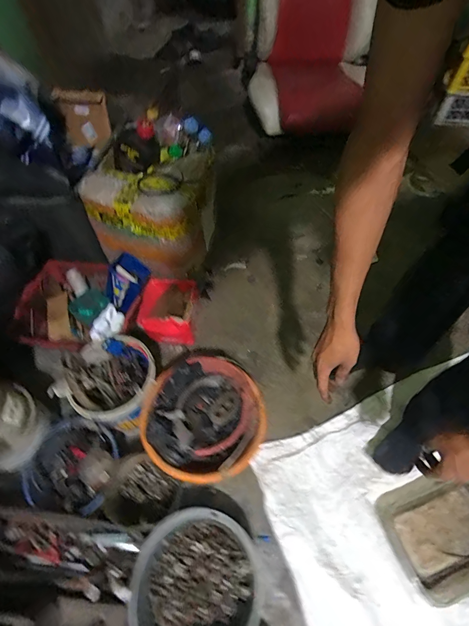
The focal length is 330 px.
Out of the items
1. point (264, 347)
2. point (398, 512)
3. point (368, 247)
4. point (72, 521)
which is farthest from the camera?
point (264, 347)

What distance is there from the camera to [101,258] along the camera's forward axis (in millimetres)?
992

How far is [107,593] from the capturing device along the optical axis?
585 mm

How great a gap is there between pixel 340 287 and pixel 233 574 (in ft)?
1.941

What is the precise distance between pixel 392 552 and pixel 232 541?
0.339 metres

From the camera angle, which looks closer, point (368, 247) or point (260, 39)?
point (368, 247)

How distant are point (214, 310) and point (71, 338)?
1.298 ft

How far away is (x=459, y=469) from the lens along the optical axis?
430 mm

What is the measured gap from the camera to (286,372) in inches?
34.66

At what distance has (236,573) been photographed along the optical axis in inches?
25.05

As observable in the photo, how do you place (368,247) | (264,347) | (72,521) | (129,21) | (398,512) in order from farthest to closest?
1. (129,21)
2. (264,347)
3. (398,512)
4. (72,521)
5. (368,247)

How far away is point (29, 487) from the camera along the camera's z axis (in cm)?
68.9

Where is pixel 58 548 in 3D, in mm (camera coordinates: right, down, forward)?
(-346, 462, 642)

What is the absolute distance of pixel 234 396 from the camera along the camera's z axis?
0.696 metres

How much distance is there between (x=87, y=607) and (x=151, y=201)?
2.541 feet

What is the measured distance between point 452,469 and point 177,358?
0.659 m

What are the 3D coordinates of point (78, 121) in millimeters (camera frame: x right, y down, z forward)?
(-469, -577, 985)

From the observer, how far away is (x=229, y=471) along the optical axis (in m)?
0.608

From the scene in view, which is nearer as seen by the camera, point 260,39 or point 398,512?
point 398,512

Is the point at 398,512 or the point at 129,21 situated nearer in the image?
the point at 398,512

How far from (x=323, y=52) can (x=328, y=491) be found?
5.277 ft

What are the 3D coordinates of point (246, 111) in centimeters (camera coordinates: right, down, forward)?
(5.3, -86.1, 139.9)

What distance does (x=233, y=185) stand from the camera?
133.4cm
